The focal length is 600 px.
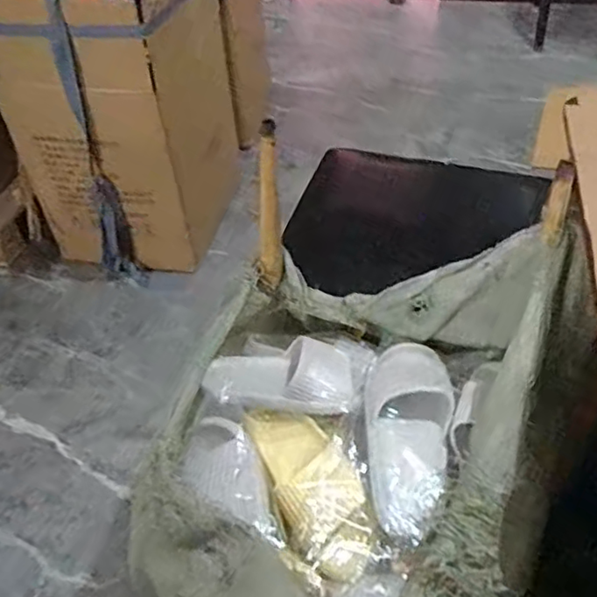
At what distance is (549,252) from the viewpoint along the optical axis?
736 millimetres

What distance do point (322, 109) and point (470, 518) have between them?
1726 millimetres

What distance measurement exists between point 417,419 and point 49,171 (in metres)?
1.04

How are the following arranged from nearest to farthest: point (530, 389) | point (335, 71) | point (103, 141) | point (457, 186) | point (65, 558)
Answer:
point (530, 389)
point (457, 186)
point (65, 558)
point (103, 141)
point (335, 71)

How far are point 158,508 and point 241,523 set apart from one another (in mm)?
97

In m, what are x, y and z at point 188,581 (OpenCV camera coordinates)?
(-0.114, 0.296, 0.678)

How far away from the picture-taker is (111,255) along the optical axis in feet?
5.12

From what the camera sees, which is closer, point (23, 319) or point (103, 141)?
point (103, 141)

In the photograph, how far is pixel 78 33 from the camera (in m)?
1.11

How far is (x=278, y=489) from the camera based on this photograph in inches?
29.89

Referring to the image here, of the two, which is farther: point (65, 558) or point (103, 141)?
point (103, 141)

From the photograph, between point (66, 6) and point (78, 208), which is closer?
point (66, 6)

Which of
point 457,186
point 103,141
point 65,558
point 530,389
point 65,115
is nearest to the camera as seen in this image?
point 530,389

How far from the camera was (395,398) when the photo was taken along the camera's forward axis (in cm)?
78.8

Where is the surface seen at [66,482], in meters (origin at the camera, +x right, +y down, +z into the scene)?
(-0.456, 0.359, 1.263)

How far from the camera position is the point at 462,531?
0.63 meters

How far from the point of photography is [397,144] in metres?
1.99

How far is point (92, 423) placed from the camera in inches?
54.28

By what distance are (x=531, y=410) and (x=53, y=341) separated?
112.9 centimetres

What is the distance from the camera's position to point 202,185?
1543mm

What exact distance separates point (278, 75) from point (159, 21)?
1312mm

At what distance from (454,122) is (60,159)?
4.461 feet

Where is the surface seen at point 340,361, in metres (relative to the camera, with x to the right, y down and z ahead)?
(0.062, 0.090, 0.884)
